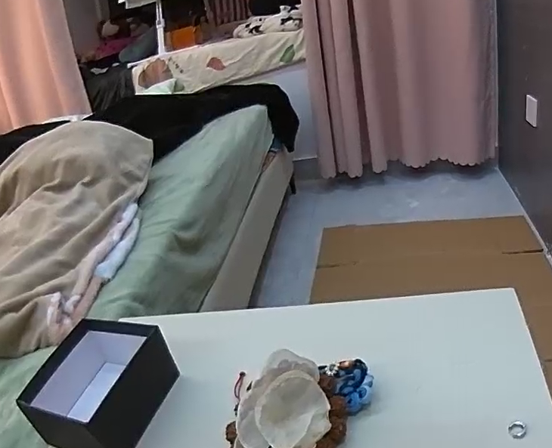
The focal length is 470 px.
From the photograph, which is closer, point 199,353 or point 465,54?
point 199,353

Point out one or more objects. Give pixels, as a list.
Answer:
- small ring (516, 429)

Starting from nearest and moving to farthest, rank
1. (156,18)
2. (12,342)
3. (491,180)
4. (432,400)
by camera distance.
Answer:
1. (432,400)
2. (12,342)
3. (491,180)
4. (156,18)

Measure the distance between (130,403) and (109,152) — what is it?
0.617 meters

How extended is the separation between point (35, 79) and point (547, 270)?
7.114ft

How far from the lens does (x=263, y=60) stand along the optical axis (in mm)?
1784

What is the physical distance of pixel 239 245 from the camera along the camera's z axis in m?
1.062

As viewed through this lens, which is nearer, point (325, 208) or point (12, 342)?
point (12, 342)

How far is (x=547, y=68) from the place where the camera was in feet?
3.538

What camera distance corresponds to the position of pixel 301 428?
29.4cm

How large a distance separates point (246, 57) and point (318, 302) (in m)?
1.083

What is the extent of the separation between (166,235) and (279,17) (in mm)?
1302

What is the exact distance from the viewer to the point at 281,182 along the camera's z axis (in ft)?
5.226

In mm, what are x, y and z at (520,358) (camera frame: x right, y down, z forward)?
(197, 104, 328)

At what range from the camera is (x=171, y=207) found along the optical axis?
33.07 inches

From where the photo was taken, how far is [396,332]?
1.303ft

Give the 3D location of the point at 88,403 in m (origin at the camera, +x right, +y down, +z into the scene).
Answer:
(-0.190, 0.159, 0.406)

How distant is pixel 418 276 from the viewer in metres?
1.210
